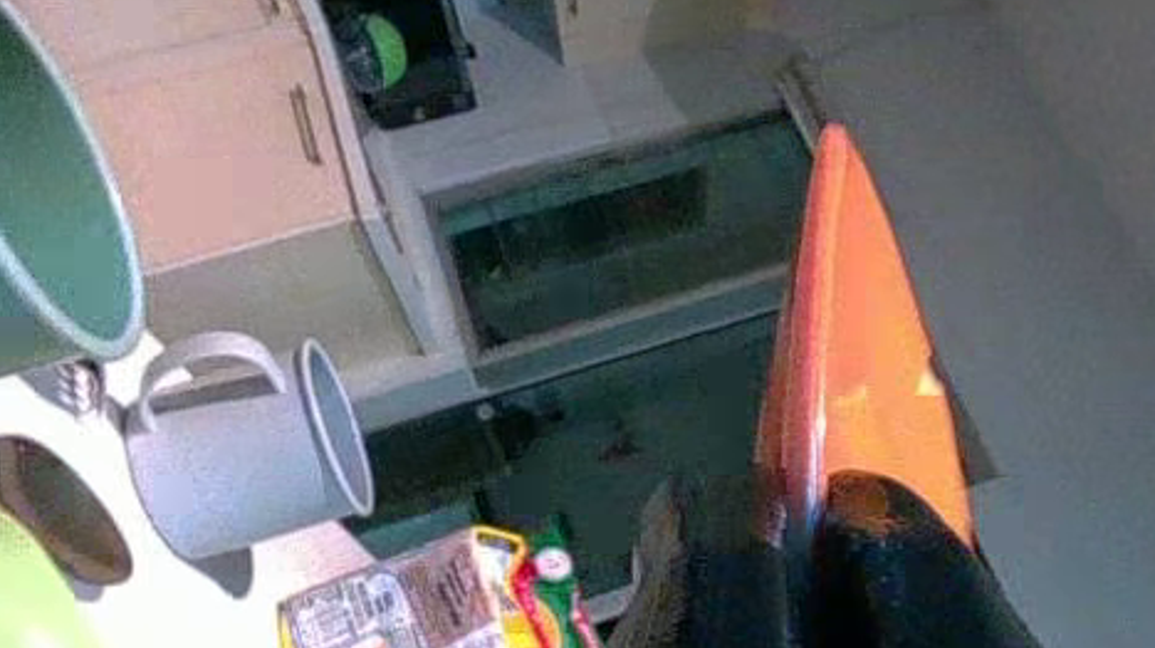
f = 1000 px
**Question:** Planning a pinch grasp: is the white mug at (238, 466) narrower than the 40 millimetres finger gap?
**Answer:** no

**Question:** Work out how far the teal mug at (55, 213) is from the camera's viewpoint. In millimetres, please. Say it as you would aloud.
**Answer:** two hundred forty-six millimetres

